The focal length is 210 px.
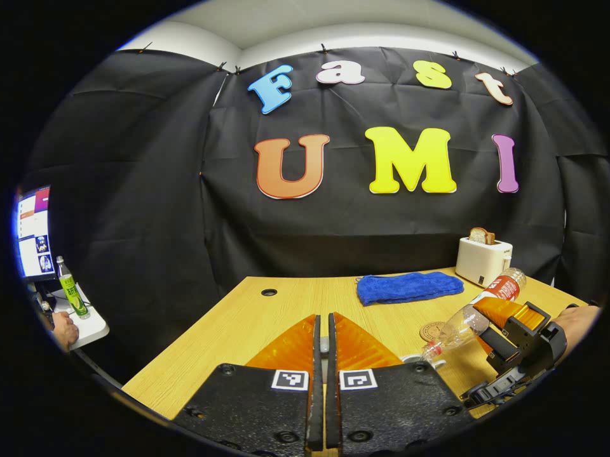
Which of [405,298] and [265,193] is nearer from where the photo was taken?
[405,298]

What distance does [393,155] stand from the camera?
641mm

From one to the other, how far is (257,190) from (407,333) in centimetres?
72.0

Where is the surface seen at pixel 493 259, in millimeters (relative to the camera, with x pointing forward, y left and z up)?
(398, -560, -106)

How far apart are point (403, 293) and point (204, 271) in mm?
748

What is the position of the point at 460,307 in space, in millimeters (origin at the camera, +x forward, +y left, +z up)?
(377, -406, -243)

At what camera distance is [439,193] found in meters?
0.606

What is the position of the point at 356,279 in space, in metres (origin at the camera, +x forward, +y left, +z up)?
(0.658, -0.176, -0.202)

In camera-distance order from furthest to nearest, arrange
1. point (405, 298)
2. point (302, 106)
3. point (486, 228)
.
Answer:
point (302, 106) → point (486, 228) → point (405, 298)

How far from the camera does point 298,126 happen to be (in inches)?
29.29

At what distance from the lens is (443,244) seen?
622 millimetres

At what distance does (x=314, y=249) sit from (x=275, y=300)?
261 millimetres

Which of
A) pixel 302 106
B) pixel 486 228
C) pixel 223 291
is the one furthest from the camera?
pixel 223 291

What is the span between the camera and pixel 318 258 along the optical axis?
0.723 m

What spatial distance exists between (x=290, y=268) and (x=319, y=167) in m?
0.444

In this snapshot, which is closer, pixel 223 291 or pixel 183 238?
pixel 183 238

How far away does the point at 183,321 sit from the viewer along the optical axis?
630mm

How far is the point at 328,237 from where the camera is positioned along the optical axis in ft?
2.290

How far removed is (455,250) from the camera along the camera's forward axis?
0.620m

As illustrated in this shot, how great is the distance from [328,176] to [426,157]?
381 mm

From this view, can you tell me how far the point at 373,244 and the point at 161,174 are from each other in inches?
33.38

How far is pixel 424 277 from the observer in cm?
55.0
